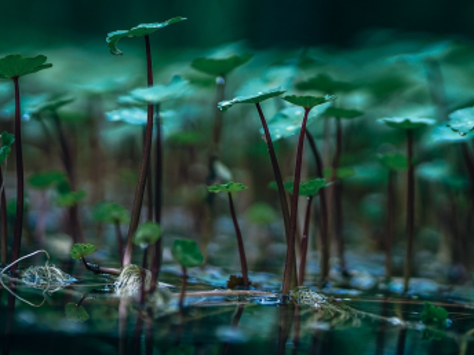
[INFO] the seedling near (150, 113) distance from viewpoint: 22.3 cm.
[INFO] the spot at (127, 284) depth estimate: 20.6 cm.
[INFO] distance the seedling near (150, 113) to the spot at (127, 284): 6.5 cm.
